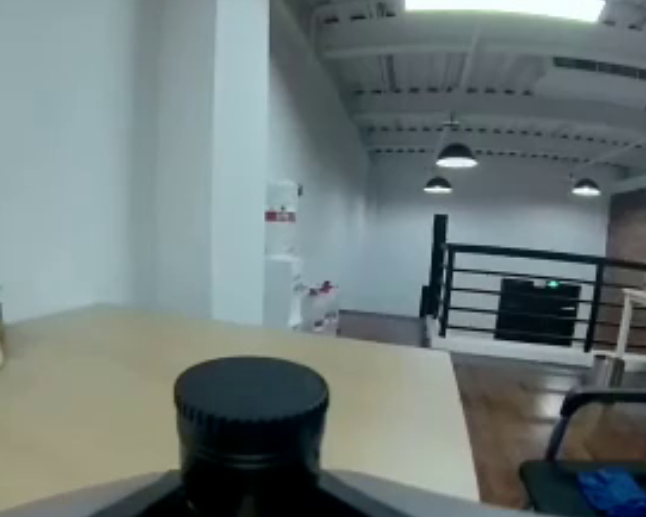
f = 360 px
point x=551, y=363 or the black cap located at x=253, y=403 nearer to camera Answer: the black cap located at x=253, y=403
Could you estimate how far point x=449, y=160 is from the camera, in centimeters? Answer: ~420.8 centimeters
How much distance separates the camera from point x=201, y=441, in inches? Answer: ~3.0 inches
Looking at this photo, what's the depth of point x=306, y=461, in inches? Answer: ~3.3 inches
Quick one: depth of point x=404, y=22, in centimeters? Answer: ~296.9 centimeters
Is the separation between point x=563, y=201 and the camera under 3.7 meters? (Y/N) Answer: N
